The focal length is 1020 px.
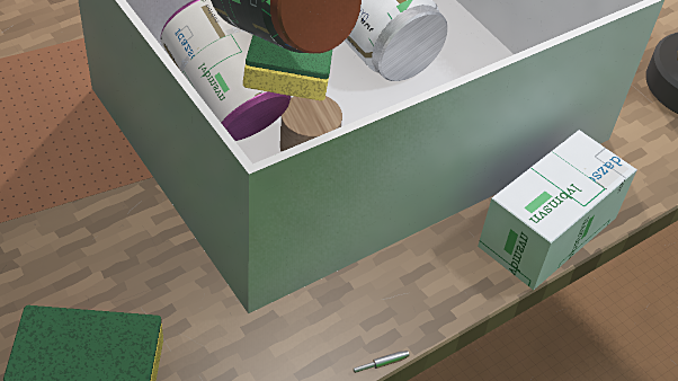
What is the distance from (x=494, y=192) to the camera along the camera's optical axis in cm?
92.6

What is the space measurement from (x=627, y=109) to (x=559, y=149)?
0.173 m

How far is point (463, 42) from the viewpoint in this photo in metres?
1.060

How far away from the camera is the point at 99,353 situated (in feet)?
2.475

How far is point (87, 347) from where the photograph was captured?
0.757 metres

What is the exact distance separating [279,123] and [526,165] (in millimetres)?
233

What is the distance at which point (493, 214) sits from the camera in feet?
2.782

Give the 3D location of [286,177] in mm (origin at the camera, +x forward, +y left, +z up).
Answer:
(725, 37, 9)

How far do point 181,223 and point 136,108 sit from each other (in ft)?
0.346

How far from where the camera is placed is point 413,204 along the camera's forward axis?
0.856 metres

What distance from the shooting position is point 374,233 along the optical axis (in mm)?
853

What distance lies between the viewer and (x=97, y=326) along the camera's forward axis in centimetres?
77.0

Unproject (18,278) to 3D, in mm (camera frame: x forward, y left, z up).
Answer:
(832, 262, -72)

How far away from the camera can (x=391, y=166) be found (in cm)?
79.5

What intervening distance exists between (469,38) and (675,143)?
0.765 ft

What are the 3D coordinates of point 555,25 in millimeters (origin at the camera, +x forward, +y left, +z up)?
(980, -207, 158)
